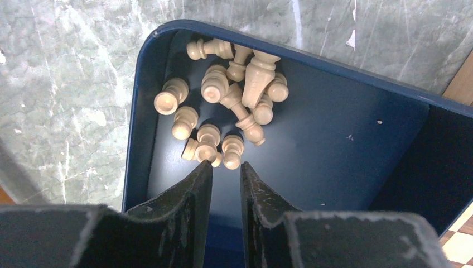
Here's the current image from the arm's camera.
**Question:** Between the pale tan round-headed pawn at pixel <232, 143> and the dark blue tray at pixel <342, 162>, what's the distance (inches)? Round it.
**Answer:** 3 inches.

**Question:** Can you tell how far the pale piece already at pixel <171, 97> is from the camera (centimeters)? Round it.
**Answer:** 13 centimeters.

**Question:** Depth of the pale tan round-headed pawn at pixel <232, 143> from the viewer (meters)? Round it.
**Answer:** 0.17 meters.

